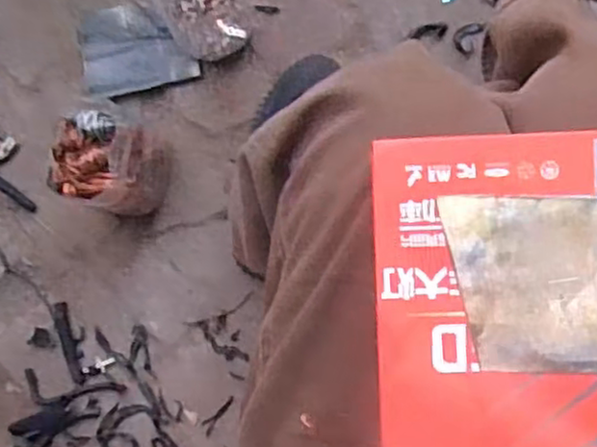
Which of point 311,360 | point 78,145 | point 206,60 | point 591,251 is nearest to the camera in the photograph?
point 591,251

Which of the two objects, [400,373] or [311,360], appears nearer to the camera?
[400,373]

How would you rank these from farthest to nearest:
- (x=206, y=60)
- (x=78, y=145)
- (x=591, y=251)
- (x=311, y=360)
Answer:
(x=206, y=60), (x=78, y=145), (x=311, y=360), (x=591, y=251)

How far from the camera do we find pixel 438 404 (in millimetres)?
293

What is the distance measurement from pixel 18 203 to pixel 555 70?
70.4cm

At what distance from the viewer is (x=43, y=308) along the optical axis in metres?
0.889

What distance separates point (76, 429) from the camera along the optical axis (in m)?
0.855

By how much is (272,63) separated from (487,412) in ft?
2.078

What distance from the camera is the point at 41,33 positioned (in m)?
0.888

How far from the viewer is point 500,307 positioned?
28.9 cm

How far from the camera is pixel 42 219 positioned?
0.891 meters

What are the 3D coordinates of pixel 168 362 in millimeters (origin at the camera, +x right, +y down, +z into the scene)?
(-157, 169, 855)

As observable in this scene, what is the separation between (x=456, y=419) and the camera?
0.291m

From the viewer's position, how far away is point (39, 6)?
892 mm

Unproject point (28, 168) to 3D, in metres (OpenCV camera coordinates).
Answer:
(-0.331, -0.067, 0.888)

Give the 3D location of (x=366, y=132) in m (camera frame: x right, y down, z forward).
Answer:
(0.035, -0.047, 0.361)

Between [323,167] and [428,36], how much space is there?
50.4cm

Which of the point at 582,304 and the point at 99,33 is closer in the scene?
the point at 582,304

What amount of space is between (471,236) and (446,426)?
3.19 inches

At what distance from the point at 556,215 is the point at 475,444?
102mm

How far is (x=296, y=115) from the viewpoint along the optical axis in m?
0.396

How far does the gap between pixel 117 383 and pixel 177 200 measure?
0.763 ft
